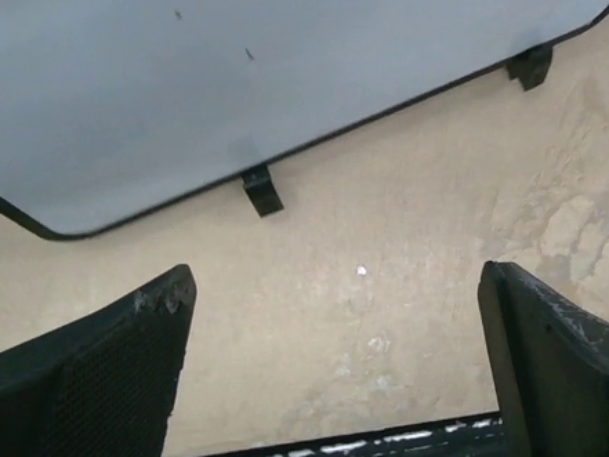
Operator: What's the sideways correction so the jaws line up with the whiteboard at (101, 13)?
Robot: 0.071 meters left
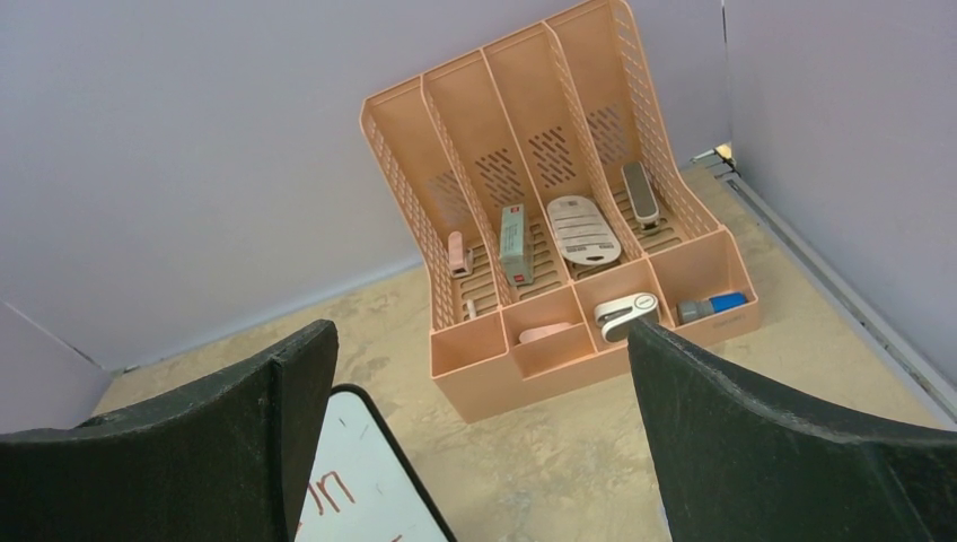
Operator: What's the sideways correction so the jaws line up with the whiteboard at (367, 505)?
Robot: 0.089 meters left
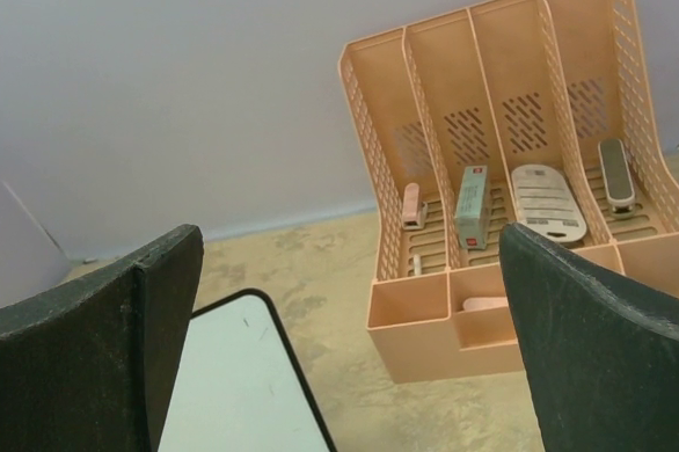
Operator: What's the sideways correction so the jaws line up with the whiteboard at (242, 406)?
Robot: 0.090 meters left
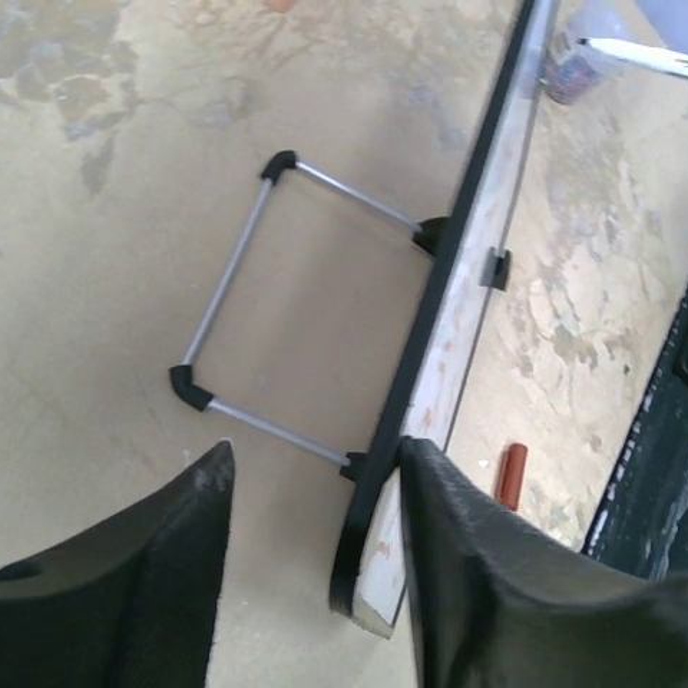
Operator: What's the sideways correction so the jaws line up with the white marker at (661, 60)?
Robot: 0.147 meters right
